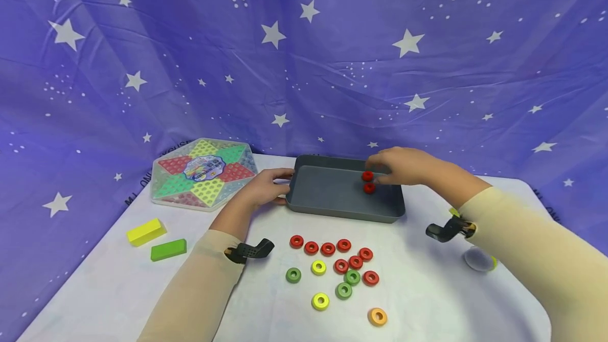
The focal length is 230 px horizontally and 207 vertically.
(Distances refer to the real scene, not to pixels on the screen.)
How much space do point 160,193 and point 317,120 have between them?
423 mm

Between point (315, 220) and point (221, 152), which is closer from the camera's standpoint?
point (315, 220)

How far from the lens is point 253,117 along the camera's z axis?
0.592 m

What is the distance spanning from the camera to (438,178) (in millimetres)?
370

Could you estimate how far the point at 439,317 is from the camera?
0.398 meters

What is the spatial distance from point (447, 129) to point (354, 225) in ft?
1.049

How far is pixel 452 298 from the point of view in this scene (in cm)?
41.8

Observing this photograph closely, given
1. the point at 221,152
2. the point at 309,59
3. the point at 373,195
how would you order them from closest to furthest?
1. the point at 309,59
2. the point at 373,195
3. the point at 221,152

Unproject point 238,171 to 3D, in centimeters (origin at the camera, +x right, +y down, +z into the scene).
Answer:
(-17.2, 0.1, 62.1)

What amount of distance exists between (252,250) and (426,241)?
36.3cm

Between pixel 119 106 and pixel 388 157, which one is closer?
pixel 388 157

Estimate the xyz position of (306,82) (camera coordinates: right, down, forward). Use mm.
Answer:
(5, -203, 485)

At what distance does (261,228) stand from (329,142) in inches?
11.84

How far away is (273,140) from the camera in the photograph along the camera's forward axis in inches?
25.51

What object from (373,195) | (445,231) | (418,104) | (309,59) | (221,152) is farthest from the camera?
(221,152)

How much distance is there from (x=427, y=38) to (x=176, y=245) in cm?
61.8

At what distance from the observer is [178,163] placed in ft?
2.083

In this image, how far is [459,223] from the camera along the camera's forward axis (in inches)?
14.00

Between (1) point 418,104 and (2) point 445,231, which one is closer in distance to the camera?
(2) point 445,231

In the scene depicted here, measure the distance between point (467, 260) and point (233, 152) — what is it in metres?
0.641

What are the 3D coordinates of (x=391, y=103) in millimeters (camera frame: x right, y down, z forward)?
(183, -156, 483)

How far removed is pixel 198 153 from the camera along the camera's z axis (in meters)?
0.671

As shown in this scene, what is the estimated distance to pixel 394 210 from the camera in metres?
0.539
